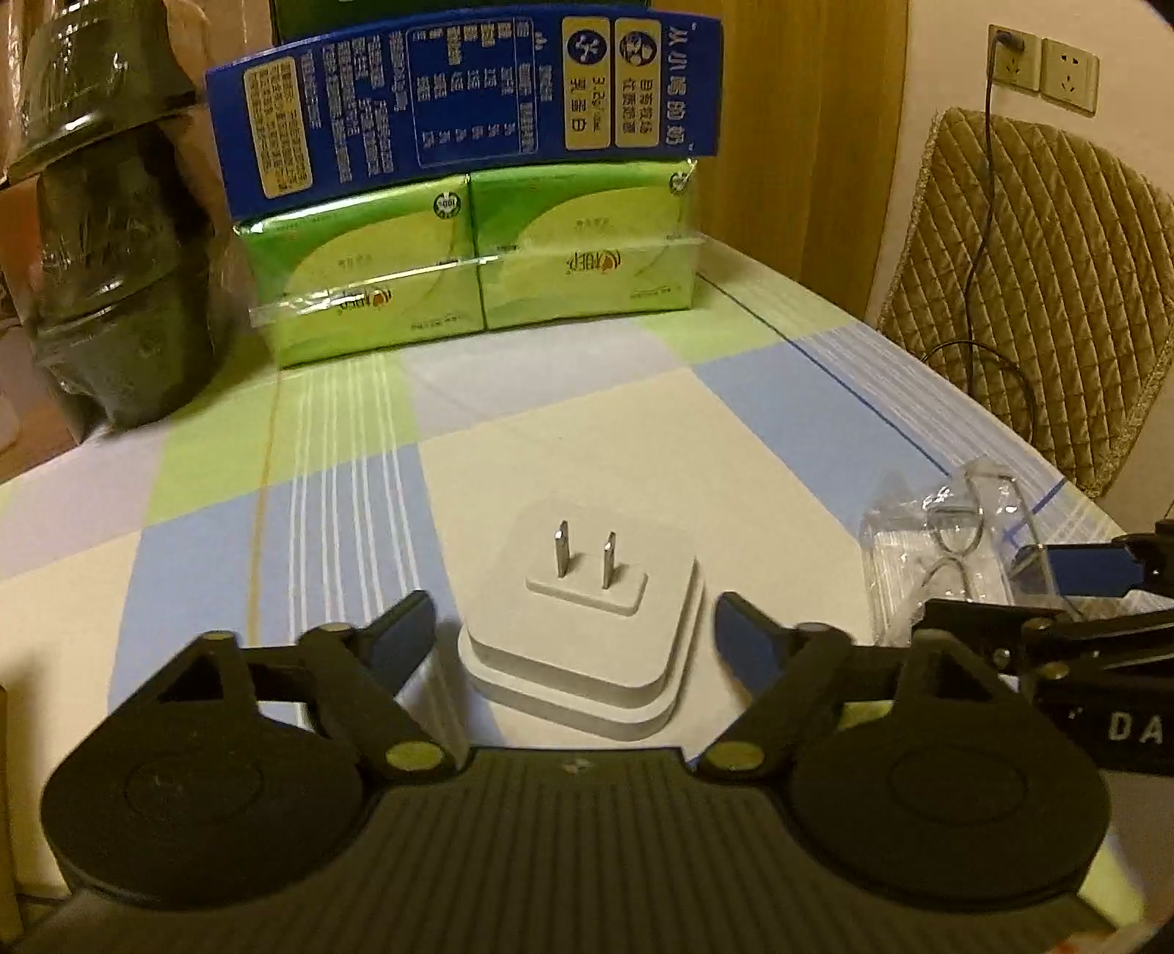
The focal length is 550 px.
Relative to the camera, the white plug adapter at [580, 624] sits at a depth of 14 centimeters.
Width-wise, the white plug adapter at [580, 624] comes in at 6 centimeters.
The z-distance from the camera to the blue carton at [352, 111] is 22 centimeters.
